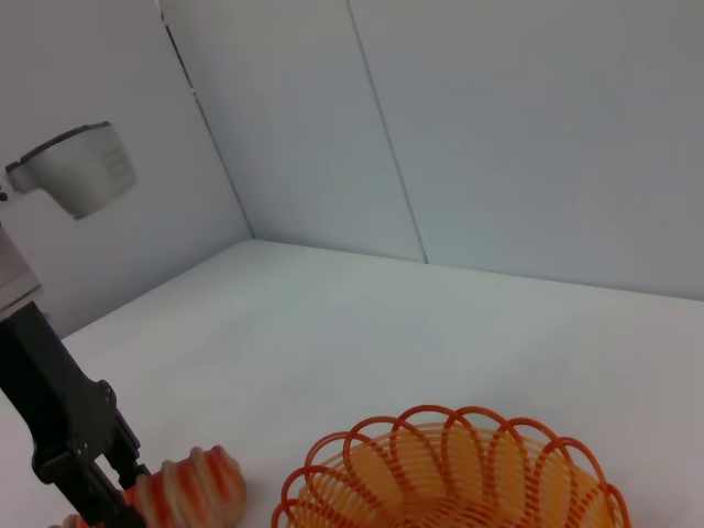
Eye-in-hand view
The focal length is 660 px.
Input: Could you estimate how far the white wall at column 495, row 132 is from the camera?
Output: 21.5 in
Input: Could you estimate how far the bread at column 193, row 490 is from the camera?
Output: 16.5 in
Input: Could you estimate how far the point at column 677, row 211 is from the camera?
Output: 18.1 in
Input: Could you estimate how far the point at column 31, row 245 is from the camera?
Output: 34.2 in
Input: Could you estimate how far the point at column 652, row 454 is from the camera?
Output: 14.3 in
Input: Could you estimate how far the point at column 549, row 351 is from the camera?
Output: 19.0 in
